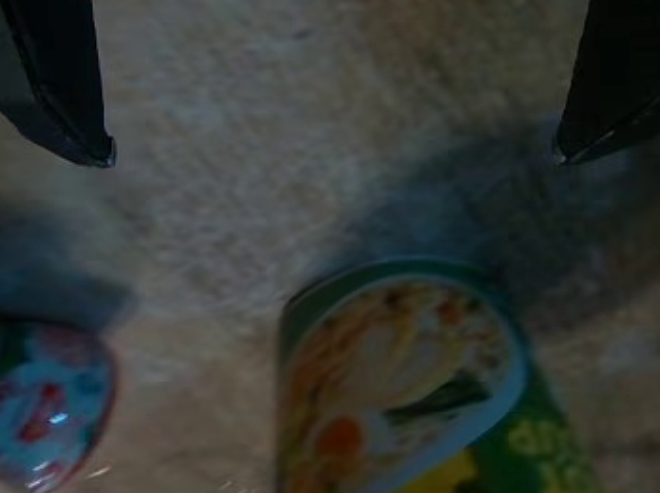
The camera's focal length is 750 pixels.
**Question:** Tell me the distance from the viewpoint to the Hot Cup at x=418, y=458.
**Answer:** About 15.5 cm.

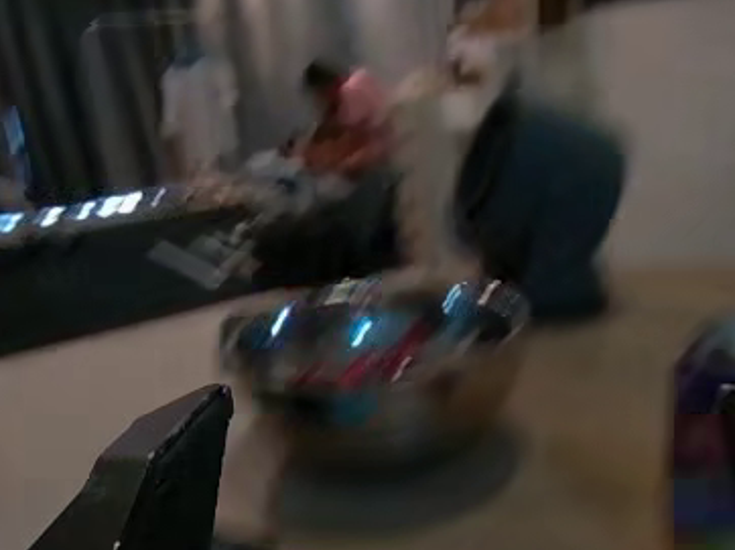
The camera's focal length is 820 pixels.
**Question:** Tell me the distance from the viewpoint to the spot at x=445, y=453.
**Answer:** About 40.2 cm.

